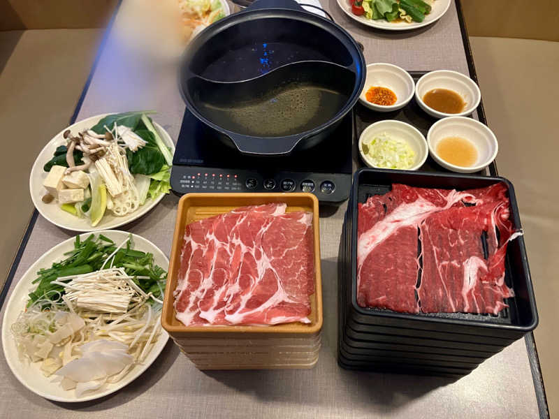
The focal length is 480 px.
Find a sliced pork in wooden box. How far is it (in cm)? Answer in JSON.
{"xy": [245, 278], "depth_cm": 58.4}
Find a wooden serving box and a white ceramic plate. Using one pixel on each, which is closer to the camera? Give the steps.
Wooden serving box: pixel (240, 332), depth ≈ 51.9 cm
White ceramic plate: pixel (54, 207), depth ≈ 78.3 cm
Compare the depths: 51.9 < 78.3
Answer: wooden serving box
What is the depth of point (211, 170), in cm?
76.7
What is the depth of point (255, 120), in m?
0.763
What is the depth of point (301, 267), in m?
0.579
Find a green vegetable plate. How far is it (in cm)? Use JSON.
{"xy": [138, 167], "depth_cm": 79.4}
